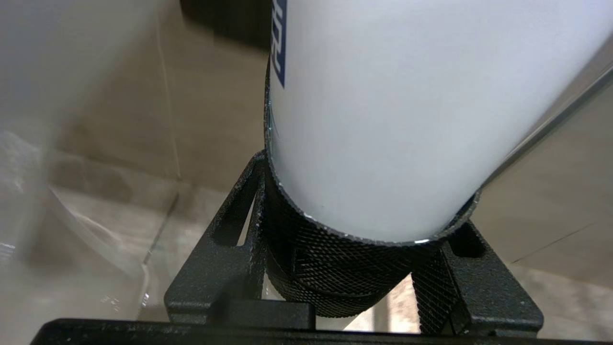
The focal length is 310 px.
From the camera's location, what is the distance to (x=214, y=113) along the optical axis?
1.319 ft

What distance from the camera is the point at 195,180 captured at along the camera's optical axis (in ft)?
1.684

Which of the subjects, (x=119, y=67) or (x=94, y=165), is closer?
(x=119, y=67)

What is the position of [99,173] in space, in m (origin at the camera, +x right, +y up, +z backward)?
(-0.328, -0.005, -0.491)

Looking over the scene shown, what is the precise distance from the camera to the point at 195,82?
0.374 metres

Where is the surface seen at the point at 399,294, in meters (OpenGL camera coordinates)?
(0.136, -0.179, -0.445)

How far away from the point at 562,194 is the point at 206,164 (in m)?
0.459

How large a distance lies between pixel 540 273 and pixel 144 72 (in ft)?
2.091

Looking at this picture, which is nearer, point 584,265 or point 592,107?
point 592,107

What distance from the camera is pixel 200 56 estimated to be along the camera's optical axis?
1.150ft

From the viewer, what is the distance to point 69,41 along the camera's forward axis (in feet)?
1.147

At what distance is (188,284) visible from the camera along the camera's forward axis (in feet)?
0.234

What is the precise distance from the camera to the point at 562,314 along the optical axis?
1.468ft

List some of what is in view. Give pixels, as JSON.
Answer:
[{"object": "cleaner", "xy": [383, 96]}]

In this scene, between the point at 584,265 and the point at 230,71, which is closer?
the point at 230,71

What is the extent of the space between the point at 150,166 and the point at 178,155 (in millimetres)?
67

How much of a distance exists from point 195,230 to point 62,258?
16.8 centimetres

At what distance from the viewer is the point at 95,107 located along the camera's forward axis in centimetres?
42.0
